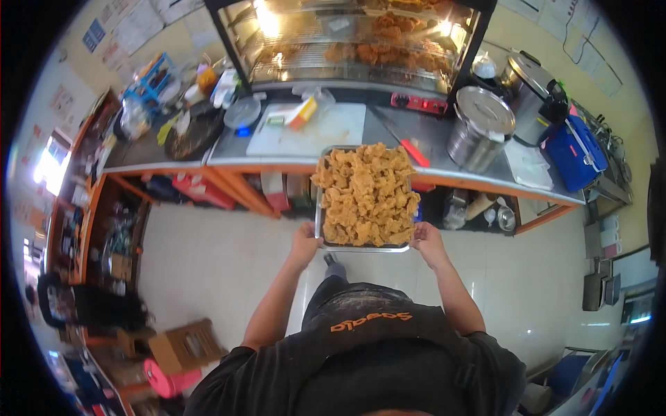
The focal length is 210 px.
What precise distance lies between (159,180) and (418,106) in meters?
1.991

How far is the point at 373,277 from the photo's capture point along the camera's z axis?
4.598ft

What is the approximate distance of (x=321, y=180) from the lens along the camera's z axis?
551mm

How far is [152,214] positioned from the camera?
5.652ft

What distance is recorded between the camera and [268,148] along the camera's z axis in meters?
0.755

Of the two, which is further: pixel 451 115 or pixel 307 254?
pixel 451 115

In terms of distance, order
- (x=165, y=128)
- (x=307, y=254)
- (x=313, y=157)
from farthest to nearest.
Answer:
(x=165, y=128), (x=313, y=157), (x=307, y=254)

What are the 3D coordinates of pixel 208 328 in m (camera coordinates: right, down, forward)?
(-1.060, 0.958, 1.302)

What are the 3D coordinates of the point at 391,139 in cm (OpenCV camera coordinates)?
(20.1, -27.3, 77.4)

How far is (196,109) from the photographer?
2.724 feet

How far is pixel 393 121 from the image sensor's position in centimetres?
78.5

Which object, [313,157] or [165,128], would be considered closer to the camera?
[313,157]

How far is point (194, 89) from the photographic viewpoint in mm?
833

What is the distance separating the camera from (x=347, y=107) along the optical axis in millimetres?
785

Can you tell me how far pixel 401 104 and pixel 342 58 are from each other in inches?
11.79

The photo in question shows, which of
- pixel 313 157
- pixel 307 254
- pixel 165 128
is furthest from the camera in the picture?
pixel 165 128

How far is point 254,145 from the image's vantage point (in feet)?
2.533

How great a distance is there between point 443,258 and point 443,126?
61.8cm

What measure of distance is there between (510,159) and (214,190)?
1580 millimetres

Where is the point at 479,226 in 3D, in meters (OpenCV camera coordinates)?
(1.050, 0.117, 1.345)

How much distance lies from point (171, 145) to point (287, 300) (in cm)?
97.3

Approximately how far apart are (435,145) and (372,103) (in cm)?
30.9
